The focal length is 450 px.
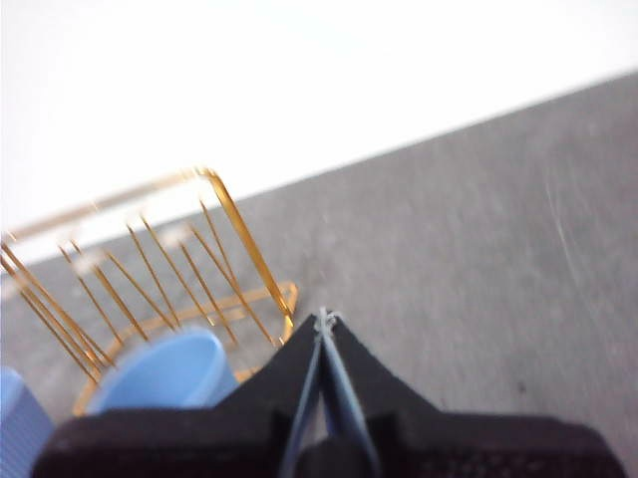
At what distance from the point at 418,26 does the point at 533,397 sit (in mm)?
572

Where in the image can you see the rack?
[151, 274]

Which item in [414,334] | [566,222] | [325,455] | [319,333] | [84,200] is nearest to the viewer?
[325,455]

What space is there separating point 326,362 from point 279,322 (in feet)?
1.168

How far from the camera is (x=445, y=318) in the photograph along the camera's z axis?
0.381 m

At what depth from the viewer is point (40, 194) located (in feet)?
2.802

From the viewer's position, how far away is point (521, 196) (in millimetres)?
500

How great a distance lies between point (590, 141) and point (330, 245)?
341 mm

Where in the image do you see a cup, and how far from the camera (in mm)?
[163,374], 307 mm

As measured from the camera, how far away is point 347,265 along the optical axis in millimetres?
507

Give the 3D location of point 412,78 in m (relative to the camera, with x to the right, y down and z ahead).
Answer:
(0.135, -0.253, 0.716)

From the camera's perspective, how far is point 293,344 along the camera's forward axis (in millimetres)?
108

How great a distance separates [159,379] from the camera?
1.005 ft

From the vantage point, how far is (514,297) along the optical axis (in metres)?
0.374

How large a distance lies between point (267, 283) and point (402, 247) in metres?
0.160

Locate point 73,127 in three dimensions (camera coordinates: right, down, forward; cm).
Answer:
(-44.2, -19.1, 78.7)

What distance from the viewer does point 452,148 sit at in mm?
685

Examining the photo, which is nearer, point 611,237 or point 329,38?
point 611,237

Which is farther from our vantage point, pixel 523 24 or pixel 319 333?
pixel 523 24
